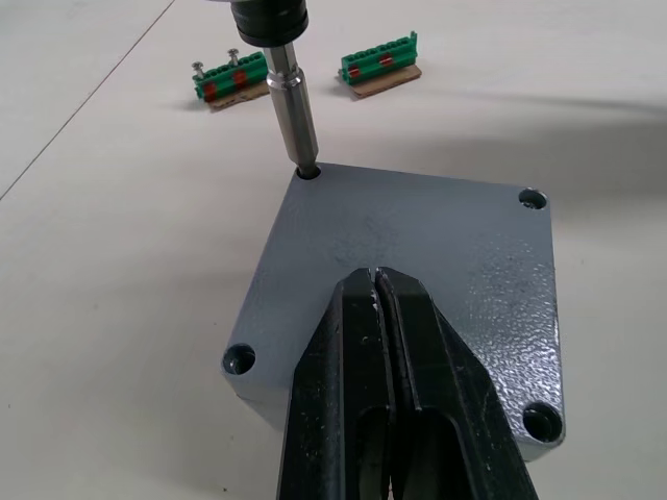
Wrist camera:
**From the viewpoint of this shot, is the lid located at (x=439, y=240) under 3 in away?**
no

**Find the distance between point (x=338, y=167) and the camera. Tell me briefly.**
Along the camera's viewing axis, point (x=338, y=167) is 5.0 in out.

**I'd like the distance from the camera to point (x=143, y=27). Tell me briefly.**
Relative to the camera, point (x=143, y=27) sits at a depth of 10.7 in.

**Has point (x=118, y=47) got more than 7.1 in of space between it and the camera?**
yes

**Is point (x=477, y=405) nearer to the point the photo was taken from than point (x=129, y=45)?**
yes

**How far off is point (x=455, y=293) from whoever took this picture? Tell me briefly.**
Measured from the camera, point (x=455, y=293) is 4.0 in away.

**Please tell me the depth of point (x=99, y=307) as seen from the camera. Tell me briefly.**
In camera coordinates, point (x=99, y=307) has a depth of 6.2 in.

